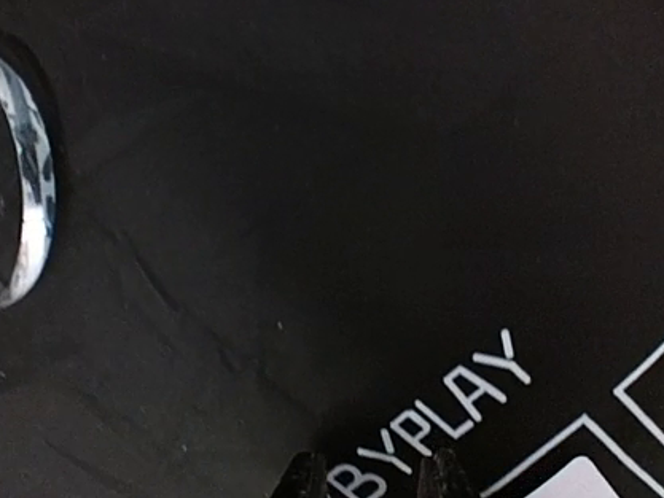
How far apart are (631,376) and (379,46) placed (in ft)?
0.233

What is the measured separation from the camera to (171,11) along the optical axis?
0.084 meters

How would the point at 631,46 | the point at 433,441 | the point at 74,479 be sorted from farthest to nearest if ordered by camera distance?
the point at 74,479 → the point at 433,441 → the point at 631,46

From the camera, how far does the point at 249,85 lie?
0.085 m

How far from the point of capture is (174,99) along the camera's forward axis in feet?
0.289

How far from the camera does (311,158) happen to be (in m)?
0.086

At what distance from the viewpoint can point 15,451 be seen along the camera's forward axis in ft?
0.382

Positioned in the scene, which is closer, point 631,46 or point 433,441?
point 631,46

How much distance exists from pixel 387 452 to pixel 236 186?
0.181 feet

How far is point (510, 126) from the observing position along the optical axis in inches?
3.10

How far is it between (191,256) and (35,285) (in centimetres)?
3.9

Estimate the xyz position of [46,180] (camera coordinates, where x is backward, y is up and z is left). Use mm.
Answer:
(-95, 12, 55)

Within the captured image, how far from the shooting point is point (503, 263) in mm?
84

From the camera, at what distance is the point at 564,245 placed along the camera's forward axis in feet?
0.267

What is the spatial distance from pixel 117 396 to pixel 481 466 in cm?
7.3

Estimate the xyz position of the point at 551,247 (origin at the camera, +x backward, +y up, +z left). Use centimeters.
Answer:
(-8.2, 0.0, -3.5)

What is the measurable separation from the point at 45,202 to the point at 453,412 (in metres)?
0.085

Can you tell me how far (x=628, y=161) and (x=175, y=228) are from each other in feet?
0.252

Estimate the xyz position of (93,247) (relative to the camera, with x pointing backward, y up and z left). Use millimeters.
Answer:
(-98, 0, 46)

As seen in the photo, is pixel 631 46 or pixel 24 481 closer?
pixel 631 46

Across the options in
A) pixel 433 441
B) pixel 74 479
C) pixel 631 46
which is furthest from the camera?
pixel 74 479

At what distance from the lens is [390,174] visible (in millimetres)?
84

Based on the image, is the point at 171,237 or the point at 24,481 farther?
the point at 24,481
